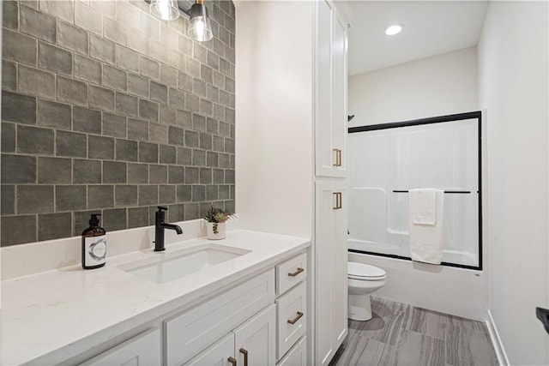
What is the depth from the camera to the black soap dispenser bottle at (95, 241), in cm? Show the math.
Edge pixels: (93, 213), (94, 269)
Actual span parallel to the image plane ≈ 20.0 cm
Apparent span = sqrt((94 - 93)^2 + (269 - 213)^2) = 56 px
Focal length ≈ 270 px
Depth = focal length * actual span / apparent span = 270 * 20.0 / 56 = 96.4 cm
